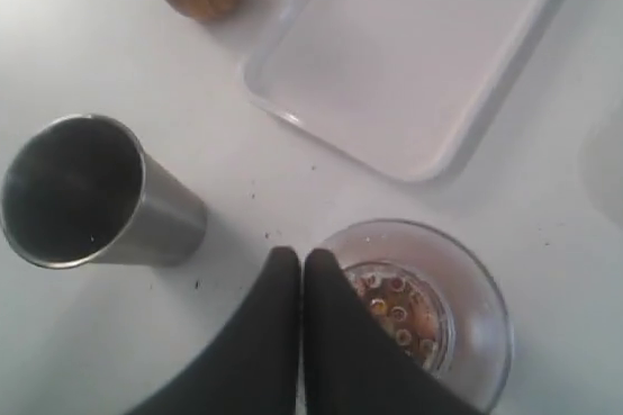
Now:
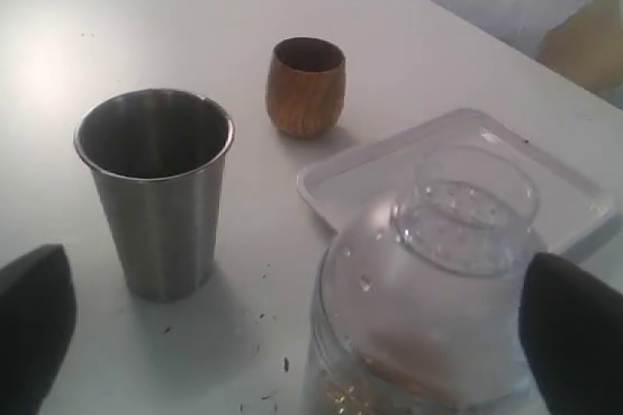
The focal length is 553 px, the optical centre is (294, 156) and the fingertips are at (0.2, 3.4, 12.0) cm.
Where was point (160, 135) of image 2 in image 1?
[79, 172]
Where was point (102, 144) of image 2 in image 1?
[45, 228]
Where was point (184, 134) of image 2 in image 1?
[100, 154]
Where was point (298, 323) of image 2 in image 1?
[303, 224]
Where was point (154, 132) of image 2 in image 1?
[71, 175]
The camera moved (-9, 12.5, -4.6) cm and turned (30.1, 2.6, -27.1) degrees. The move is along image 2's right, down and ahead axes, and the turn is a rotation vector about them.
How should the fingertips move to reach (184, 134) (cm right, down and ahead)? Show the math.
In image 1: (100, 154)
Lens distortion: small
Without the rotation = (100, 154) rotated by (-30.1, -2.6, 27.1) degrees = (2, 349)
Shift in y = 349 − 134 = 215 px
Pixels from centre = 349 − 156 = 193 px
Depth = (focal length × move down − pixels from centre × move ahead) / shift = (553 × 12.5 − 193 × (-4.6)) / 215 = (6912.5 − (-887.8)) / 215 = 7800.3 / 215 = 36.3 cm
Right of the camera = (x − centre x) × depth / focal length = (184 − 294) × 36.3 / 553 = -7.2 cm
Down from the camera = (y − centre y) × depth / focal length = (134 − 156) × 36.3 / 553 = -1.4 cm
Offset = (right, down, depth) − fingertips = (-7.2, -1.4, 36.3) − (0.2, 3.4, 12.0) = (-7.4, -4.8, 24.3) cm
Would closing now pinch that exact spot? no
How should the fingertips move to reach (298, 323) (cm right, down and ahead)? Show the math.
In image 1: (303, 224)
Lens distortion: small
Without the rotation = (303, 224) rotated by (-30.1, -2.6, 27.1) degrees = (158, 550)
Shift in y = 550 − 323 = 227 px
Pixels from centre = 550 − 156 = 394 px
Depth = (focal length × move down − pixels from centre × move ahead) / shift = (553 × 12.5 − 394 × (-4.6)) / 227 = (6912.5 − (-1812.4)) / 227 = 8724.9 / 227 = 38.4 cm
Right of the camera = (x − centre x) × depth / focal length = (298 − 294) × 38.4 / 553 = 0.3 cm
Down from the camera = (y − centre y) × depth / focal length = (323 − 156) × 38.4 / 553 = 11.6 cm
Offset = (right, down, depth) − fingertips = (0.3, 11.6, 38.4) − (0.2, 3.4, 12.0) = (0.1, 8.2, 26.4) cm
Would closing now pinch that exact spot? no
